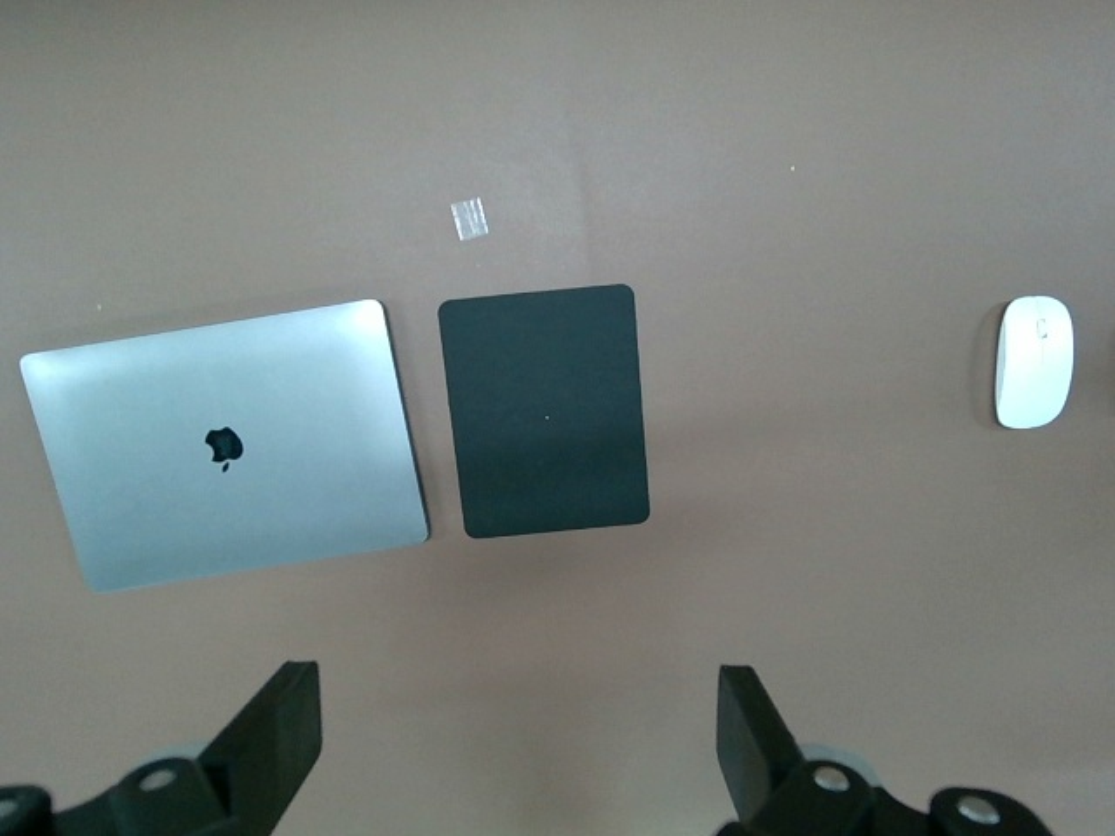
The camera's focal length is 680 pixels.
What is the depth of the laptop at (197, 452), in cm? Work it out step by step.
Actual size ≈ 30.5 cm
Opposite edges: (52, 476), (405, 420)
Size in pixels = √((405 − 52)² + (476 − 420)²) = 357 px
Depth = focal length × actual size / size in pixels = 680 × 30.5 / 357 = 58.1 cm
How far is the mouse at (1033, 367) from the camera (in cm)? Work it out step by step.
Actual size ≈ 11.2 cm
Opposite edges: (1033, 296), (1033, 427)
Size in pixels = 427 − 296 = 131 px
Depth = focal length × actual size / size in pixels = 680 × 11.2 / 131 = 58.1 cm
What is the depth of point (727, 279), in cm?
55.9
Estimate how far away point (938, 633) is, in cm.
62.1
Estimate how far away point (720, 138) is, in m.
0.539
